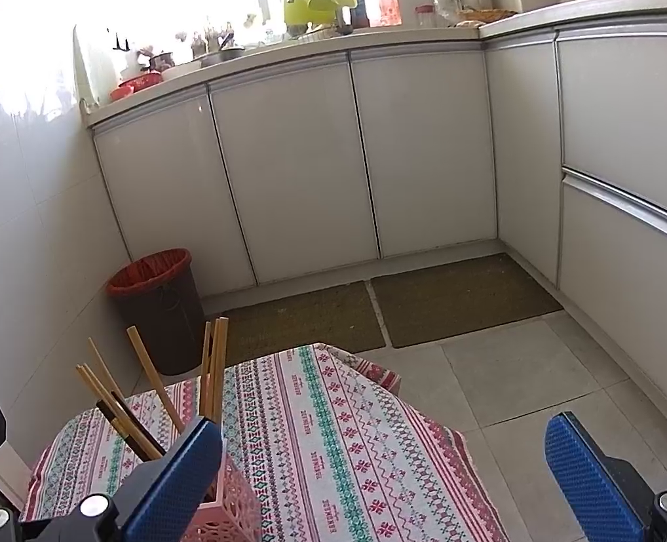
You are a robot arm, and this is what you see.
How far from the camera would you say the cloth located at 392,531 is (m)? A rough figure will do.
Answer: The camera depth at the cloth located at 392,531 is 0.32 m.
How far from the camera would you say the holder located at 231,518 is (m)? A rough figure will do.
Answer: The camera depth at the holder located at 231,518 is 0.29 m.
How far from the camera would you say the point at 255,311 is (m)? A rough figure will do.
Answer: The camera depth at the point at 255,311 is 1.32 m.
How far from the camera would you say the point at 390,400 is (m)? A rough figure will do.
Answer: The camera depth at the point at 390,400 is 0.49 m.
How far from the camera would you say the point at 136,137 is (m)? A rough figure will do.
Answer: The camera depth at the point at 136,137 is 1.08 m.
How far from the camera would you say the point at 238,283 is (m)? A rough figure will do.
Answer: The camera depth at the point at 238,283 is 1.31 m.
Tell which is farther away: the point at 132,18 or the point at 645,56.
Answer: Between the point at 132,18 and the point at 645,56, the more distant from the lens is the point at 132,18.
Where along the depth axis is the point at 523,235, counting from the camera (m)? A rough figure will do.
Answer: Along the camera's viewing axis, the point at 523,235 is 1.09 m out.
